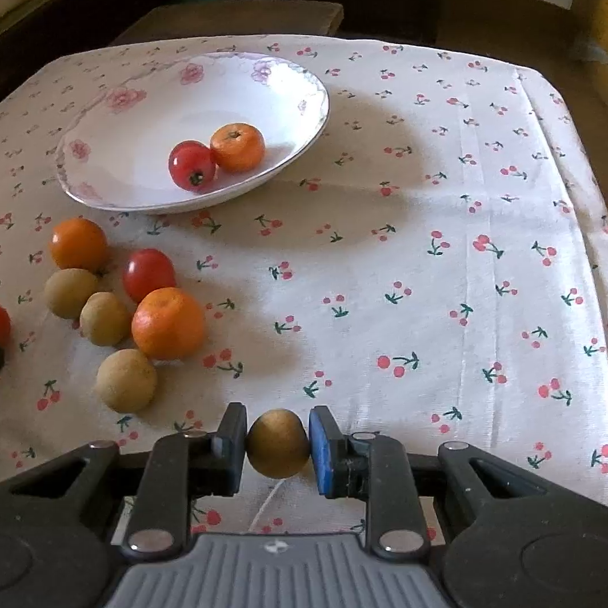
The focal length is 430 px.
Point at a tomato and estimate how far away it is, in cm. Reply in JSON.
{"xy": [149, 274], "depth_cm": 20.4}
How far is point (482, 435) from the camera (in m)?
0.169
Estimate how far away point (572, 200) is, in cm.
22.8
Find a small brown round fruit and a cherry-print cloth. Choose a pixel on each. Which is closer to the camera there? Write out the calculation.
Small brown round fruit: pixel (277, 444), depth ≈ 12.9 cm
Cherry-print cloth: pixel (443, 261), depth ≈ 21.7 cm
Comparison: 12.9 < 21.7
Closer to the camera: small brown round fruit
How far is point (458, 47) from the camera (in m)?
0.858
